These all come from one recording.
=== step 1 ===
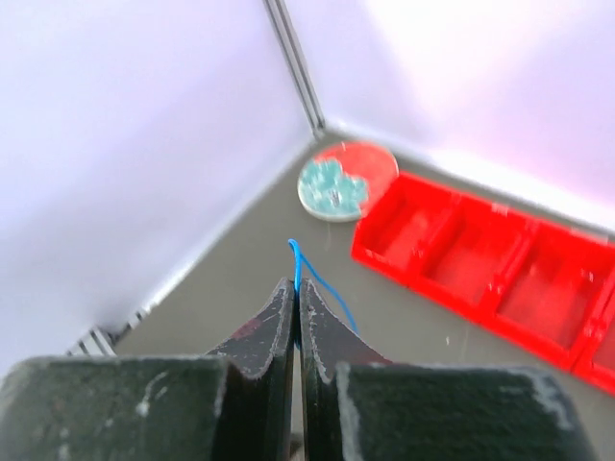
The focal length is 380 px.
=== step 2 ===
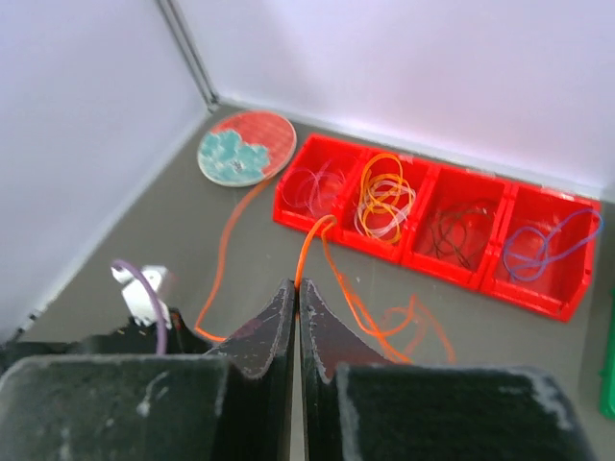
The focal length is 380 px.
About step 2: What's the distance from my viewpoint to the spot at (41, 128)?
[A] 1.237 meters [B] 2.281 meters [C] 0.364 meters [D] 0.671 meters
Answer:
D
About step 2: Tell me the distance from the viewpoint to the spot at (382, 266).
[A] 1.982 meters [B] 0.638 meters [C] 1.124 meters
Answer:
B
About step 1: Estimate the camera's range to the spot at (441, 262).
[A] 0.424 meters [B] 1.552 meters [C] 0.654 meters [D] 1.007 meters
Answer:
C
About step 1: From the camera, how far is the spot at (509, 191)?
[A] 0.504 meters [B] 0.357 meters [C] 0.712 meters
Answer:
C
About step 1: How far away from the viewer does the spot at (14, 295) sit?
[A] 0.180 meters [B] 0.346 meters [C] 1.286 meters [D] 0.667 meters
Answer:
D
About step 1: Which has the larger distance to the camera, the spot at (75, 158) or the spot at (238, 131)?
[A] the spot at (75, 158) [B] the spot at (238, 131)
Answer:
B
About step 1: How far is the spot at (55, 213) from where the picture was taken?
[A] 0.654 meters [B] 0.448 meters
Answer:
A
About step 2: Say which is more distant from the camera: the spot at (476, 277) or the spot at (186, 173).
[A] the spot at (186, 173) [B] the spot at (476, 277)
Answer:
A
